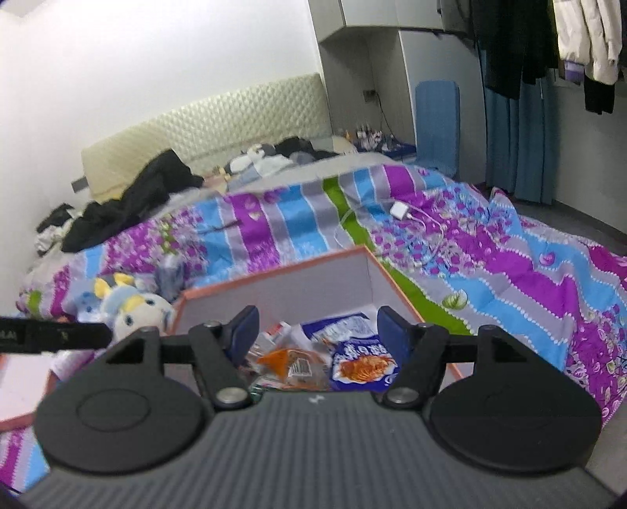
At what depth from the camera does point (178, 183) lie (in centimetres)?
111.7

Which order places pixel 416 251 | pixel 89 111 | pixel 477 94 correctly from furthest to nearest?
pixel 477 94
pixel 89 111
pixel 416 251

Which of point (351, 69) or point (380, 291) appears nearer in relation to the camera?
point (380, 291)

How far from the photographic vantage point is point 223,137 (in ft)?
5.953

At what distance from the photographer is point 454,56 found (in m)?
1.594

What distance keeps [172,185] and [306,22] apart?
161.8cm

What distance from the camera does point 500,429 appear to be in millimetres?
39

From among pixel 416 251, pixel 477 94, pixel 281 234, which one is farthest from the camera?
pixel 477 94

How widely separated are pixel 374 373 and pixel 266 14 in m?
2.254

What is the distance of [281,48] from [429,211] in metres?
1.741

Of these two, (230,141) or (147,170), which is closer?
(147,170)

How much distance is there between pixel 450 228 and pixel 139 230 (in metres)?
0.842

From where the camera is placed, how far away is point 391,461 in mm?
37

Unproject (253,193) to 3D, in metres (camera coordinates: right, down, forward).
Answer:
(-0.180, -0.137, 0.792)

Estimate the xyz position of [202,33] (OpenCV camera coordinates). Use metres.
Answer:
(-0.814, -1.472, 1.540)

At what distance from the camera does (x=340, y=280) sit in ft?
1.541

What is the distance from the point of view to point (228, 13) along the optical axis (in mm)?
1529

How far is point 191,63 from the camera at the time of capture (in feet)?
5.274

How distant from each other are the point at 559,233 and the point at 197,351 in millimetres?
704

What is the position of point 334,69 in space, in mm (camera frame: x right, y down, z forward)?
(117, -1261, 1852)

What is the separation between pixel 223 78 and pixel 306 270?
6.054 ft

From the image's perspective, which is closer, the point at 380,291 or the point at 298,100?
the point at 380,291

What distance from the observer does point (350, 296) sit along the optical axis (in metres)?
0.483
